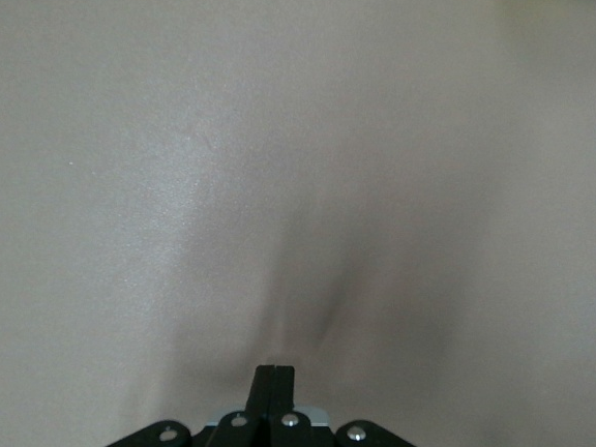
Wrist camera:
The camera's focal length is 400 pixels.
Measured from the camera, pixel (158, 22) is 0.141 m away.
Looking through the camera, pixel (150, 410) is about 0.144 m away.
Pixel (395, 364) and pixel (150, 410) sit about 0.093 m from each other.
The distance between the lens and pixel (83, 121) is 0.139 m.
The z-distance from the camera to pixel (444, 97) is 0.150 m.
The range from the camera to pixel (280, 360) is 0.147 m.
